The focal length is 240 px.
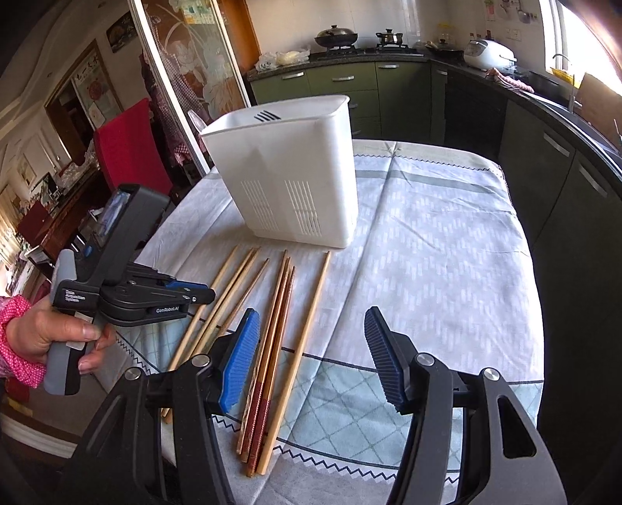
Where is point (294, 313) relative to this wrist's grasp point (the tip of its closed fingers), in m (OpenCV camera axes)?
(-0.016, 0.021, 0.105)

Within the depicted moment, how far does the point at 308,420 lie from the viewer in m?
0.17

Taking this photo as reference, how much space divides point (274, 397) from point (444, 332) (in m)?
0.16

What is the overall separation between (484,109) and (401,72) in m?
0.75

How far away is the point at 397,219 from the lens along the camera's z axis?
28.2cm

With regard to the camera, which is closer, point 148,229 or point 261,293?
point 148,229

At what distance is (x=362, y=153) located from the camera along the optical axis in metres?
0.40

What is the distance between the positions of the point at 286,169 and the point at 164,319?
0.538ft

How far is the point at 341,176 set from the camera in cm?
19.4

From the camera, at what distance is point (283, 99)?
4.654 ft

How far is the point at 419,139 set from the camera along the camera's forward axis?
156.2 cm

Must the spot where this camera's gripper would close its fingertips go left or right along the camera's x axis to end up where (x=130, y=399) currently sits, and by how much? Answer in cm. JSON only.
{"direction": "left", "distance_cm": 6.1}

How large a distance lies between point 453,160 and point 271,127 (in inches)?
13.46

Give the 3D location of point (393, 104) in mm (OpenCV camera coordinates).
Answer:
(602, -1074, 1372)

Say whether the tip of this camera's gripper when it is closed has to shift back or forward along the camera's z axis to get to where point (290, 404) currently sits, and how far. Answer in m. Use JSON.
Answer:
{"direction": "forward", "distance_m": 0.049}

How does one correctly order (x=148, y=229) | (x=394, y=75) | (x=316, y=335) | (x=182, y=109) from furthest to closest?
1. (x=394, y=75)
2. (x=182, y=109)
3. (x=316, y=335)
4. (x=148, y=229)

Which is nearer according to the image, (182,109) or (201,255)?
(201,255)

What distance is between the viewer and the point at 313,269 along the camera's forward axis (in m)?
0.26

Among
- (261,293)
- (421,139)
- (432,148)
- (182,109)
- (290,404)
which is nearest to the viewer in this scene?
(290,404)

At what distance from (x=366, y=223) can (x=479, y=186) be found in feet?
0.67

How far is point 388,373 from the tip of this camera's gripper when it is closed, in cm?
5.7

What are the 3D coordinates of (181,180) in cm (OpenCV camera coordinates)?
(-123.9, -73.8, 200.9)

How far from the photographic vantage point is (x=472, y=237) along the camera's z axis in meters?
0.24

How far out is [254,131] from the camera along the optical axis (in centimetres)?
17.5

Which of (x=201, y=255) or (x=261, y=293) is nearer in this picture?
(x=261, y=293)

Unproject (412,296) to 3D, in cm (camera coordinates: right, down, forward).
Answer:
(10.1, 3.9, 21.7)

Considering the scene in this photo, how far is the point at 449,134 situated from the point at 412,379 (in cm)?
158.8
